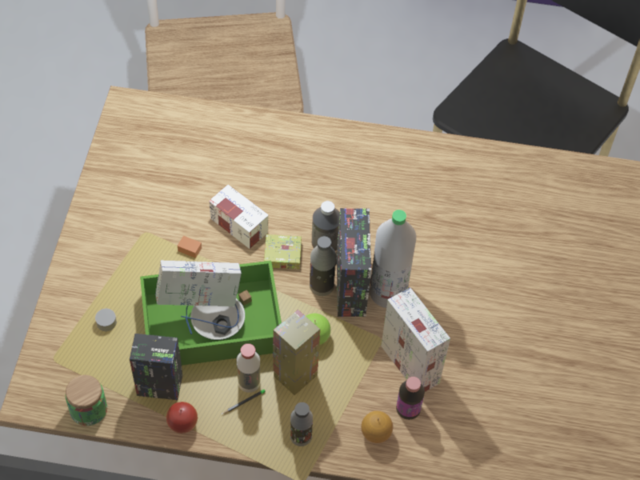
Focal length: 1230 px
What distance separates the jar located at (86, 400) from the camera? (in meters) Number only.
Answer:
2.59
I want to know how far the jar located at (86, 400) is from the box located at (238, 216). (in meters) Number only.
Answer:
0.58
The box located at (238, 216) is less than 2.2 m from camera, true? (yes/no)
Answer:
no
